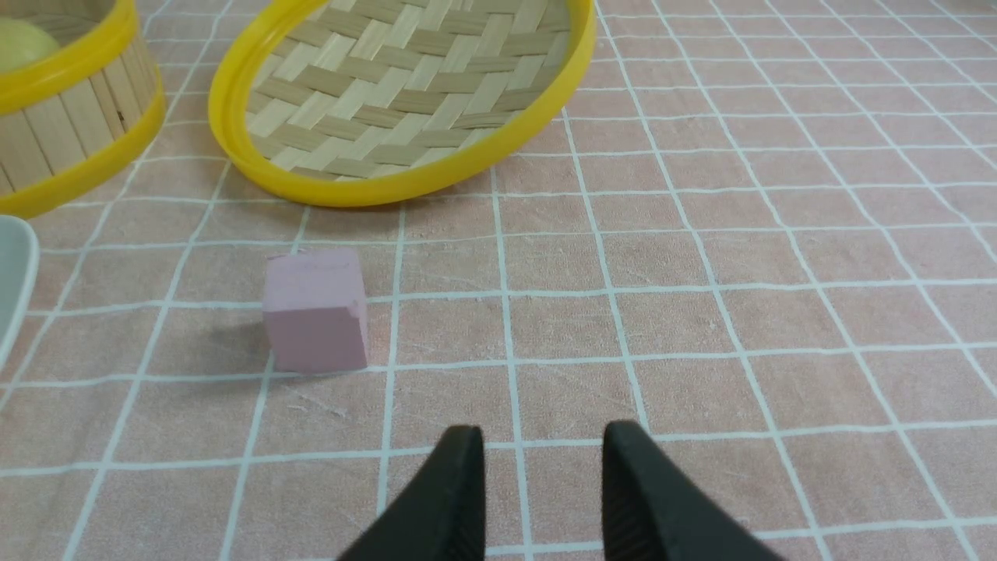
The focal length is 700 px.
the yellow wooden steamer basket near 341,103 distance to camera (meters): 0.417
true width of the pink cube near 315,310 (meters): 0.037
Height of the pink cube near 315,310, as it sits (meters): 0.035
